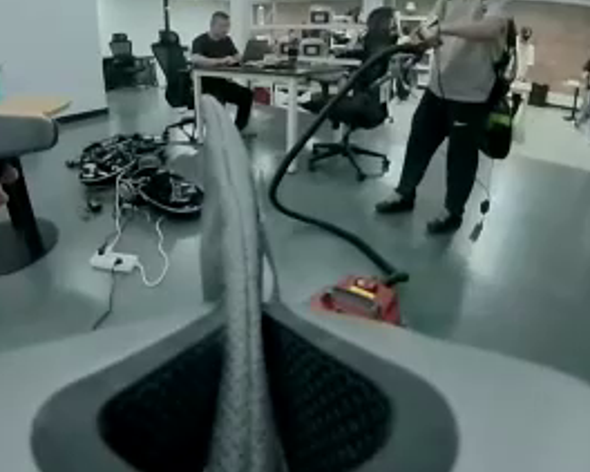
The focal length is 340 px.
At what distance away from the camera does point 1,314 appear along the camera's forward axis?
1160 millimetres

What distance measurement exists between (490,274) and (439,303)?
0.386 metres

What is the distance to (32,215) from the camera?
1.414 metres

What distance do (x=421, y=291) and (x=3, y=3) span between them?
457.6 centimetres

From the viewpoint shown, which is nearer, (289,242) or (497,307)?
(497,307)

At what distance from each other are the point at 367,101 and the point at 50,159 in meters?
2.832

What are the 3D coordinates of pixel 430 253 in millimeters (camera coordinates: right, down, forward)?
(706, 112, 1771)

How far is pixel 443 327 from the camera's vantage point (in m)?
1.358

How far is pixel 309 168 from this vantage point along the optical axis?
2652 millimetres

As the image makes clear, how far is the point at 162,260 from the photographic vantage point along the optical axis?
63.58 inches

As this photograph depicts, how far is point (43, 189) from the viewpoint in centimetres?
209.9

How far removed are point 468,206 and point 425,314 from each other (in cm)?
111.0

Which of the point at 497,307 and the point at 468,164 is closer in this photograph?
the point at 497,307

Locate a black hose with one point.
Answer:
(276, 180)

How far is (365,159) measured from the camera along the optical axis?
287.1 centimetres

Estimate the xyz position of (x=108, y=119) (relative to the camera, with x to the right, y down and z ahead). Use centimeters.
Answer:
(-247.4, -143.8, 382.2)

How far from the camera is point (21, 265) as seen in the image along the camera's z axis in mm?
1415
